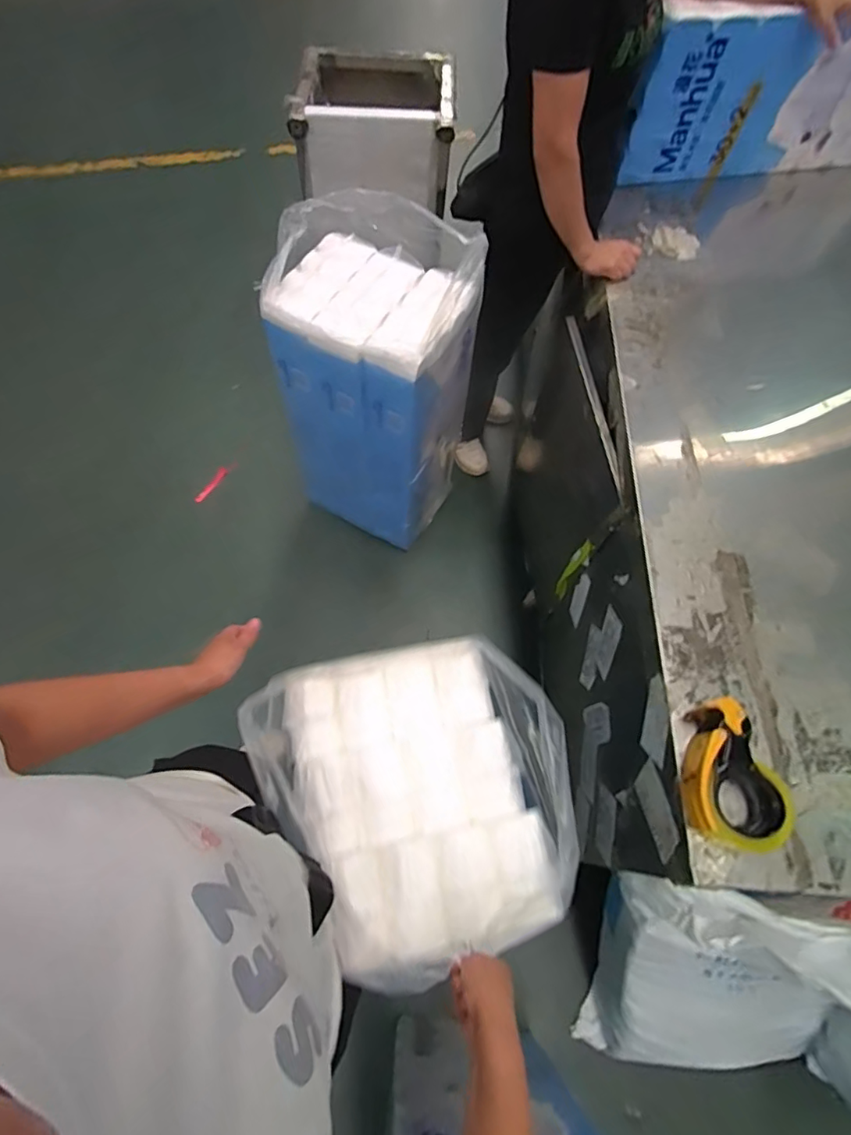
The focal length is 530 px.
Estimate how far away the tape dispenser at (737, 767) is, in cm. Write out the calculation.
Edges: (696, 705), (776, 850)
Actual size ≈ 21.3 cm
Apparent size = √((776 - 696)² + (850 - 705)²) = 166 px
Depth = focal length × actual size / apparent size = 530 × 21.3 / 166 = 68.0 cm
